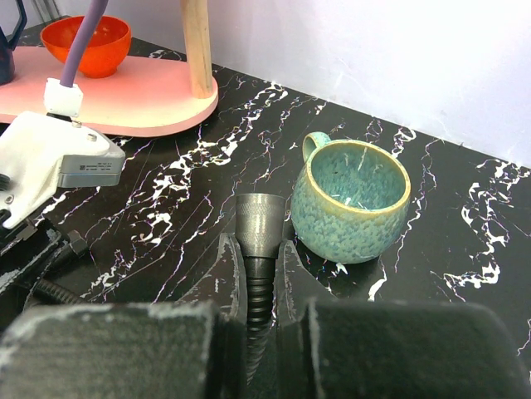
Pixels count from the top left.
open gripper how much for the teal mug seen at (353, 189)?
(1) 9.7 cm
(2) 17.2 cm
1
Could you figure out which of the teal mug seen at (353, 189) and the orange bowl seen at (109, 45) is farther away?
(1) the orange bowl
(2) the teal mug
1
I want to know how far the teal mug seen at (353, 189) is from the orange bowl seen at (109, 45).
(1) 51.0 cm
(2) 35.8 cm
(3) 25.2 cm
2
